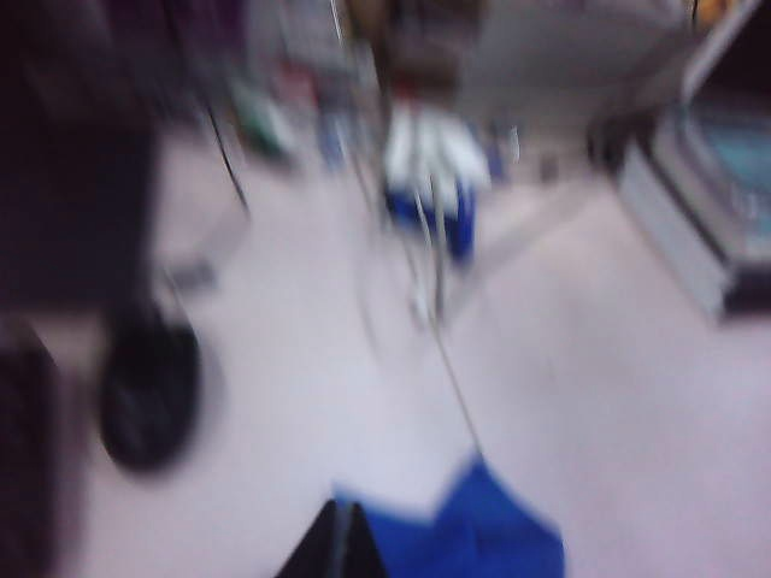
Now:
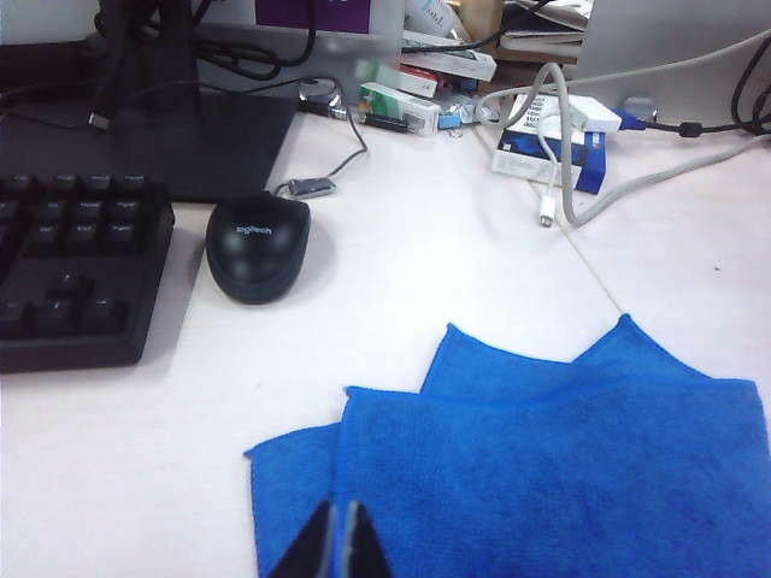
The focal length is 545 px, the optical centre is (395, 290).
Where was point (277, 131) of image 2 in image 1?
[146, 191]
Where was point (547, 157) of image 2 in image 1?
[422, 231]
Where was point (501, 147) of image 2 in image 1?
[381, 218]
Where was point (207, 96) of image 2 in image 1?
[55, 127]
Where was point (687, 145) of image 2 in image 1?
[544, 188]
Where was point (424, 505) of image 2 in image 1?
out of view
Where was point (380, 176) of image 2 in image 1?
[261, 251]
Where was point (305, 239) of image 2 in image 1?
[194, 388]
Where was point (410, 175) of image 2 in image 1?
[292, 247]
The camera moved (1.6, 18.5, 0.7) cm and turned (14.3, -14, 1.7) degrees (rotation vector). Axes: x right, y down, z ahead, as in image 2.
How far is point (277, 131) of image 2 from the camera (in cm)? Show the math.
Same point in image 1: (146, 191)
Lens distortion: small
Corrected for the turn = (146, 191) rotated by (-14.3, 14, -1.7) degrees = (295, 336)
Disparity in y = 336 - 131 = 205 px
Pixels from centre = 336 - 290 = 46 px
Depth = (focal length * move down - pixels from centre * move ahead) / disparity = (545 * 18.5 - 46 * 0.7) / 205 = (10082.5 - 32.2) / 205 = 10050.3 / 205 = 49.0 cm
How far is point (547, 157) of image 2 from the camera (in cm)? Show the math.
Same point in image 1: (422, 231)
Lens distortion: small
Corrected for the turn = (422, 231) rotated by (-14.3, 14, -1.7) degrees = (561, 366)
Disparity in y = 366 - 157 = 209 px
Pixels from centre = 366 - 290 = 76 px
Depth = (focal length * move down - pixels from centre * move ahead) / disparity = (545 * 18.5 - 76 * 0.7) / 209 = (10082.5 - 53.2) / 209 = 10029.3 / 209 = 48.0 cm
